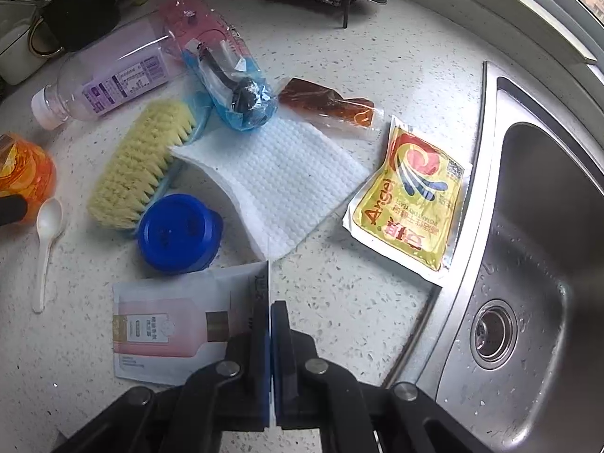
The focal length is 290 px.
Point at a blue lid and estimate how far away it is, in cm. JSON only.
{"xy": [178, 232], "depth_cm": 15.6}
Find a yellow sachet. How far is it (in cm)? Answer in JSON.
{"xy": [407, 206], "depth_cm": 16.5}
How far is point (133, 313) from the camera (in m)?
0.161
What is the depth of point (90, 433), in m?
0.046
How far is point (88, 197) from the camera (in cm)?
18.5
